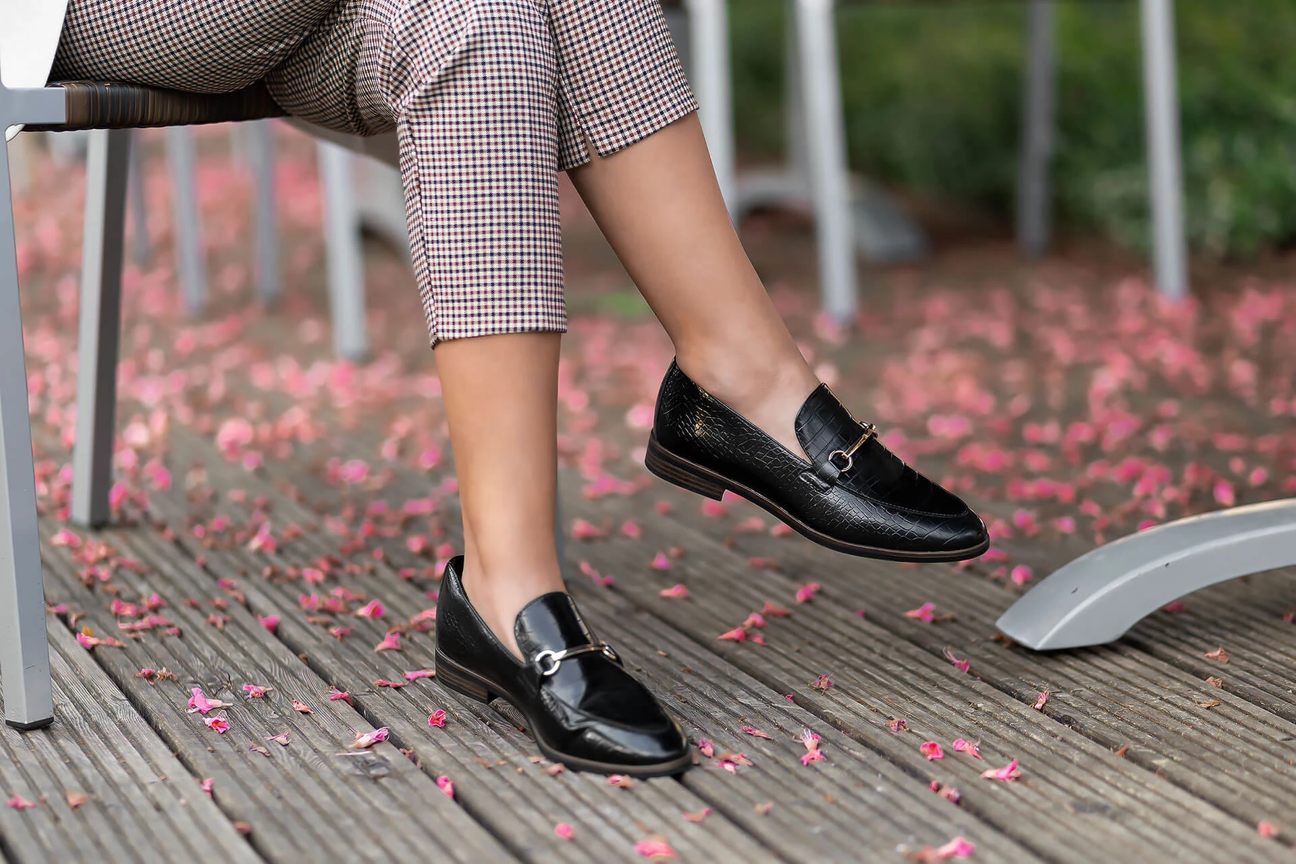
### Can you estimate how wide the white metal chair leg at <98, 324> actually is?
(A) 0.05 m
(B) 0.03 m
B

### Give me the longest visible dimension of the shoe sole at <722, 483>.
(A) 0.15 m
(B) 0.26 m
B

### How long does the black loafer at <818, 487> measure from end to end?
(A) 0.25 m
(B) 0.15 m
A

